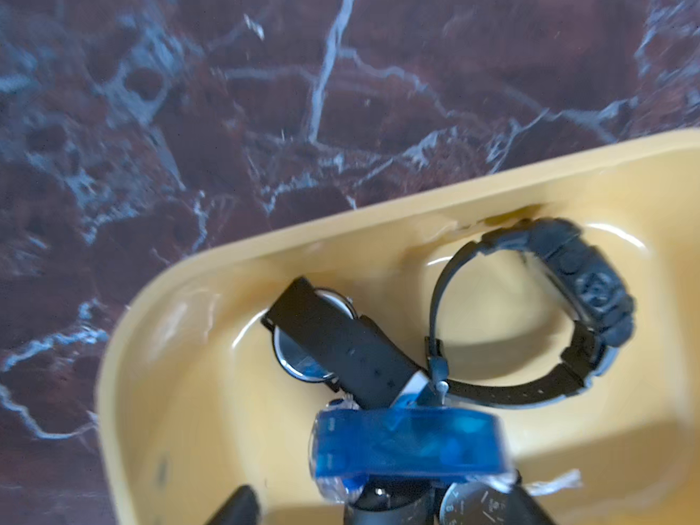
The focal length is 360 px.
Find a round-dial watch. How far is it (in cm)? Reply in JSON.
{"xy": [473, 507], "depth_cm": 16.6}
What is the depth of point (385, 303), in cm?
17.2
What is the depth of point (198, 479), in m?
0.15
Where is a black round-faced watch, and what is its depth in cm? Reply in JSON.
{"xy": [580, 272], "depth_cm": 12.5}
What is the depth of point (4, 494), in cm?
18.1
